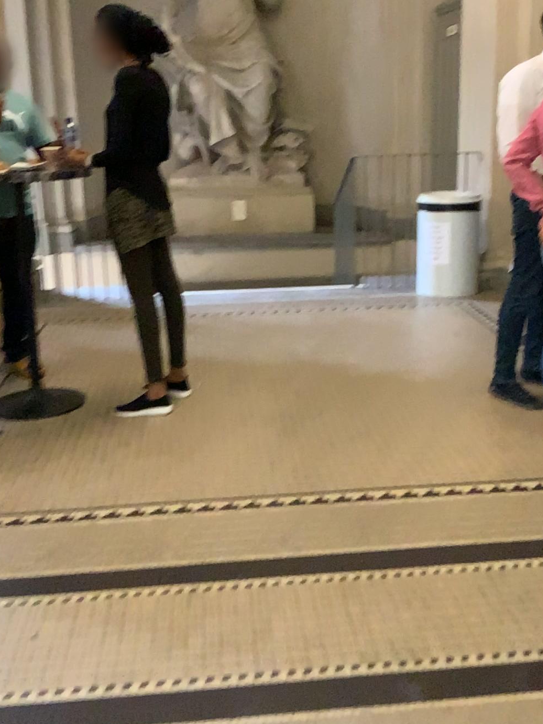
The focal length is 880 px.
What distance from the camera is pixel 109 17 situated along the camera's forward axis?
3635mm

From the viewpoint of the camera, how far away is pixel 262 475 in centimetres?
338

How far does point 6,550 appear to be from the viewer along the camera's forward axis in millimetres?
2870

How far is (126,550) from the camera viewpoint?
284cm

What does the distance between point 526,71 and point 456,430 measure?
1560mm

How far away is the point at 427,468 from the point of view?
340 cm

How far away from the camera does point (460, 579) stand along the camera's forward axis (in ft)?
8.62

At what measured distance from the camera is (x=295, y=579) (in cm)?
266

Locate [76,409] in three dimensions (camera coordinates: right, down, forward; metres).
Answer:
(-0.91, 0.22, 4.17)

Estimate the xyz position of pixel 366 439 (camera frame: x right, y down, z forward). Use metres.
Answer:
(0.40, 0.32, 3.71)

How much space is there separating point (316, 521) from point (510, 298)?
139 cm

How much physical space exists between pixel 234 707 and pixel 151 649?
0.33 m

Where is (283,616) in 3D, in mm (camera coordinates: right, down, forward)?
(34, 698, 2476)

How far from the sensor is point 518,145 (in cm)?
336

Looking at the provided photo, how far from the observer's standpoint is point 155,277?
12.9ft
